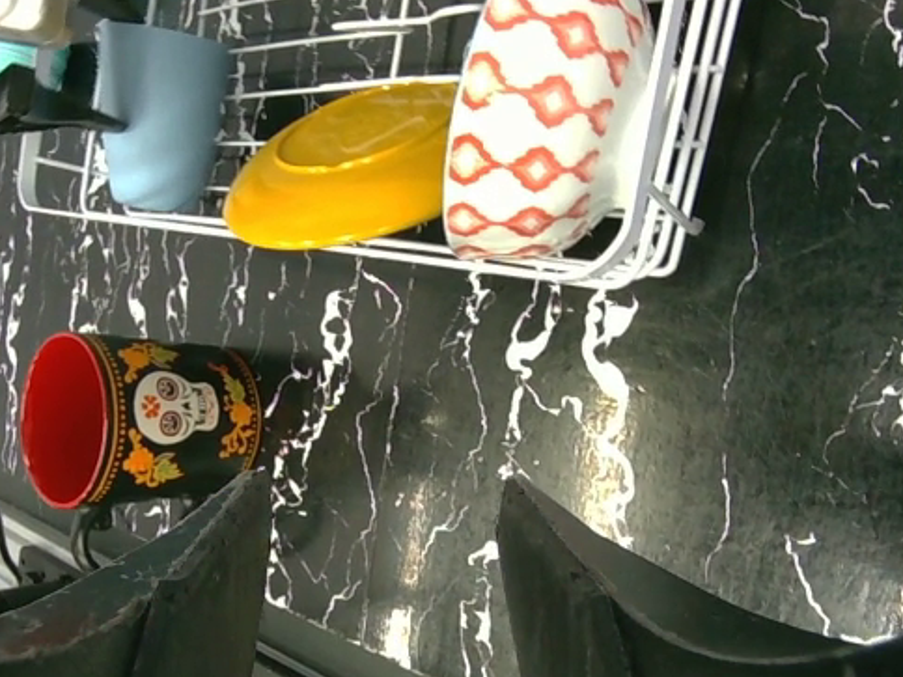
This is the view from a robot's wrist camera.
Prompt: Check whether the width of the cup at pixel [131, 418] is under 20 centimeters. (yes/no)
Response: Yes.

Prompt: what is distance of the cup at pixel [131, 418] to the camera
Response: About 40.5 centimeters from the camera.

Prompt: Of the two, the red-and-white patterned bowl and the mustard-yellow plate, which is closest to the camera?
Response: Closer: the red-and-white patterned bowl

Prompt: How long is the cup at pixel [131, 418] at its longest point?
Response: It's about 15.0 centimeters long.

